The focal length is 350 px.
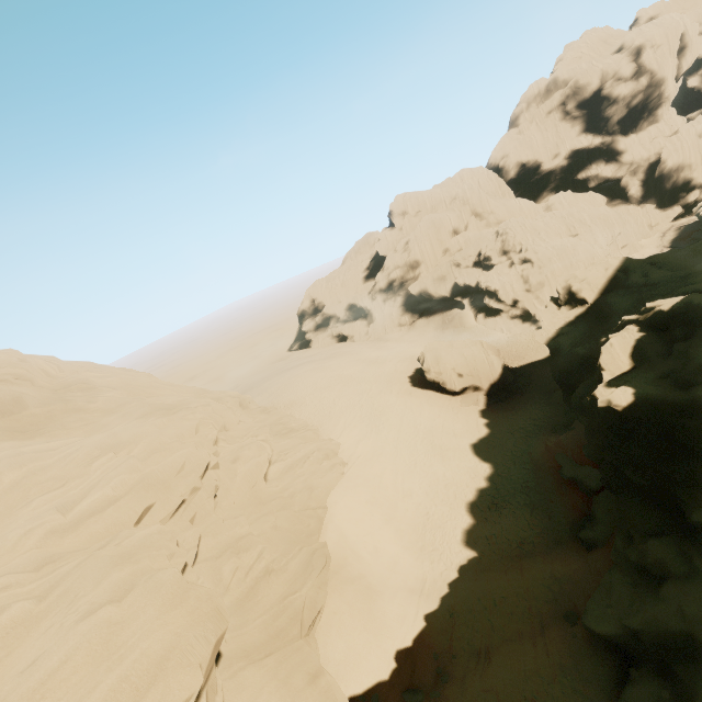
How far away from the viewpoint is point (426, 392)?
4062 centimetres

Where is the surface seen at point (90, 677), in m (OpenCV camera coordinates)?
(-4.97, 6.23, 6.70)

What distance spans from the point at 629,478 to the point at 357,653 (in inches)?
544

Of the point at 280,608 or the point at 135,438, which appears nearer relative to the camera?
the point at 280,608

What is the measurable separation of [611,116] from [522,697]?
10376cm

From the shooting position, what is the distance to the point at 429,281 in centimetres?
6988

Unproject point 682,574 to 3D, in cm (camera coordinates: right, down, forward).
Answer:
(1182, 795, 1250)

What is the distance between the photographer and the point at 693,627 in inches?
445

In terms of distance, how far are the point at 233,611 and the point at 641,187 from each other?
102m

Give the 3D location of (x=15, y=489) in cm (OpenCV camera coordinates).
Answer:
(-1286, 532, 1347)

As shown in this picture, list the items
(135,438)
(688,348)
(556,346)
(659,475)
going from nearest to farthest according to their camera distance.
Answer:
(659,475) → (688,348) → (135,438) → (556,346)

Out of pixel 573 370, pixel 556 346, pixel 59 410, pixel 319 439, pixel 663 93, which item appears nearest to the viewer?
pixel 59 410

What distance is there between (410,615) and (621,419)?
13591 mm

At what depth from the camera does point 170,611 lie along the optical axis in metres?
8.28

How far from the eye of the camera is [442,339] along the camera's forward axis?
59219 millimetres

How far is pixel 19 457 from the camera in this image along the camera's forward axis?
48.0ft

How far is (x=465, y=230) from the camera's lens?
256ft

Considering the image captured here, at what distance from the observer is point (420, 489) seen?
88.8 ft

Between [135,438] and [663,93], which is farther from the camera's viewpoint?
[663,93]

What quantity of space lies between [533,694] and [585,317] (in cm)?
2477

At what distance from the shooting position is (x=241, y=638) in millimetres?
12102

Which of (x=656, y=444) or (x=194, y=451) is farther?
(x=194, y=451)

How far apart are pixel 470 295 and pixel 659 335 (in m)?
48.1
